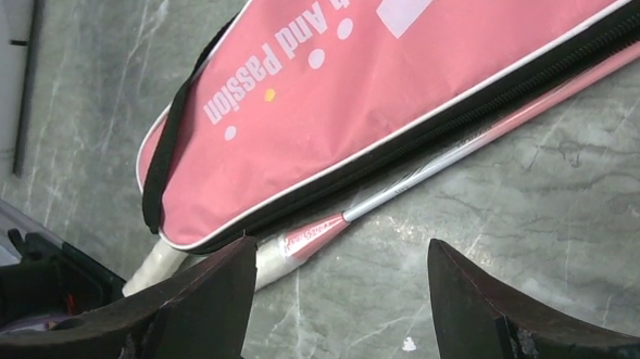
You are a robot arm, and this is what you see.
<question>Which sideways direction, as seen in the image, moves the gripper away from the bag seen at [435, 58]?</question>
<answer>Left</answer>
<question>Relative to the photo, should the bag seen at [435, 58] be pushed down or up so it arrives at the racket seen at [435, 168]?</question>
<answer>Down</answer>
<question>Does the racket seen at [435, 168] show up to the right of the hand in the frame?</question>
<answer>Yes</answer>
